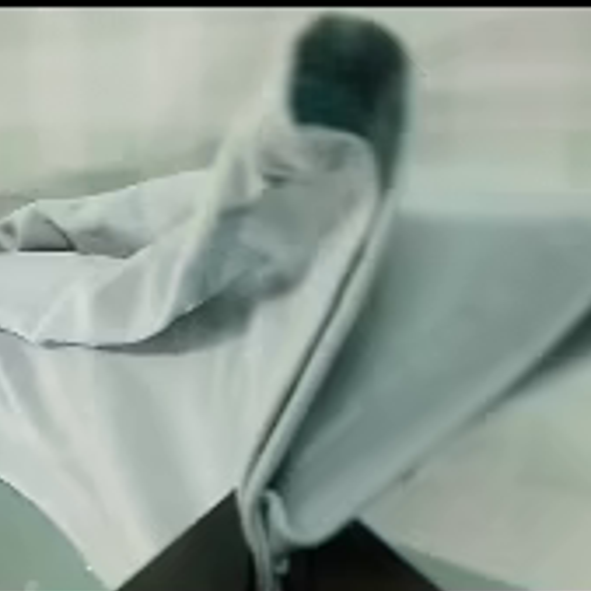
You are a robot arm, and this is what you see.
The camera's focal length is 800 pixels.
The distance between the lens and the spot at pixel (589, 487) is 26 cm.
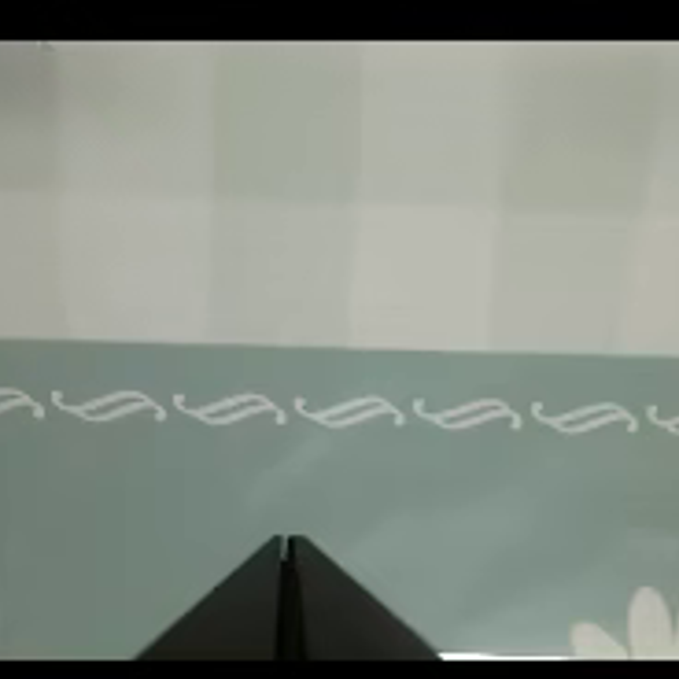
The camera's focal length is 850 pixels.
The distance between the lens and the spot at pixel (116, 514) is 26 cm.
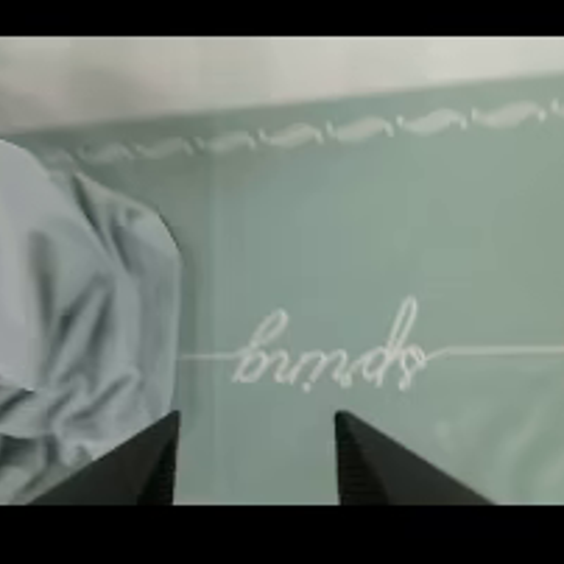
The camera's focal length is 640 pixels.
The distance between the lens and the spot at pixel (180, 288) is 35 cm.
